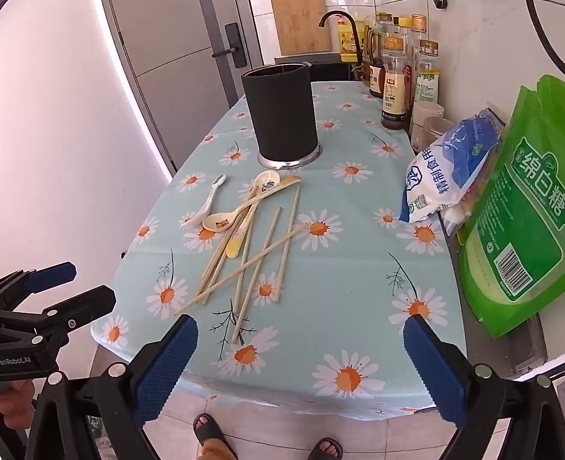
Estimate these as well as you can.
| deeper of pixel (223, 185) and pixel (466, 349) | pixel (223, 185) |
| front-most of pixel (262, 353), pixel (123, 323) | pixel (262, 353) |
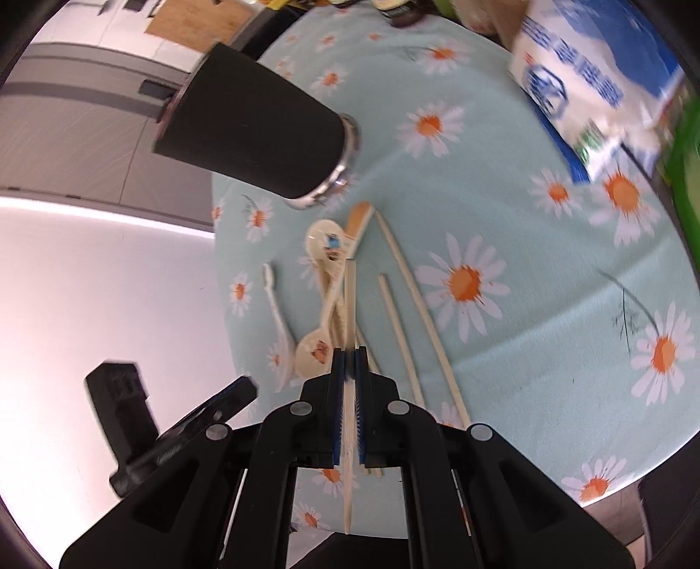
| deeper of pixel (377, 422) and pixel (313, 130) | pixel (313, 130) |
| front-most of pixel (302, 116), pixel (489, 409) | pixel (489, 409) |
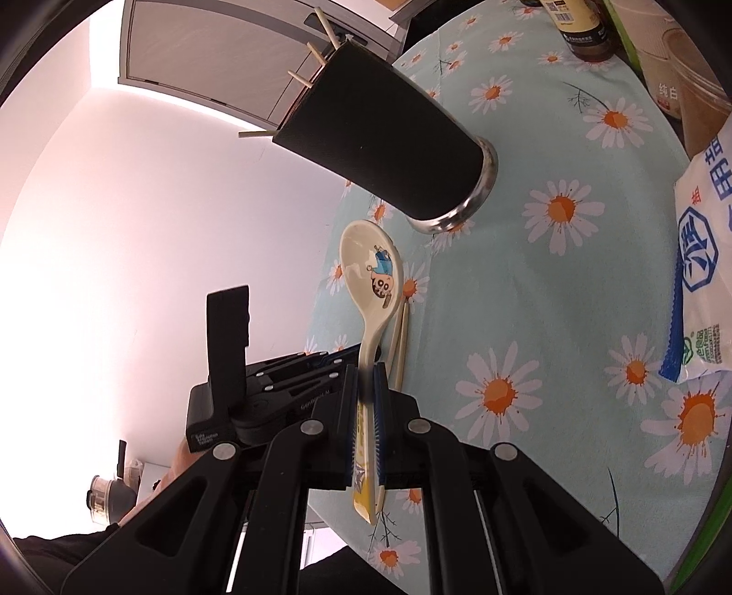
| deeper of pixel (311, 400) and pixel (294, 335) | pixel (294, 335) |
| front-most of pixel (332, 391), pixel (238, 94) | pixel (332, 391) |
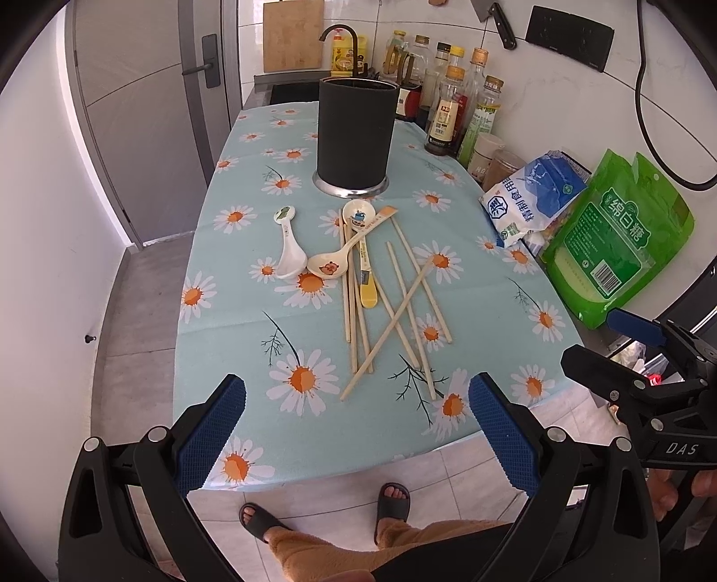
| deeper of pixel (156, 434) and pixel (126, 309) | pixel (126, 309) |
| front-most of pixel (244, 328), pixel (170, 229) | pixel (244, 328) |
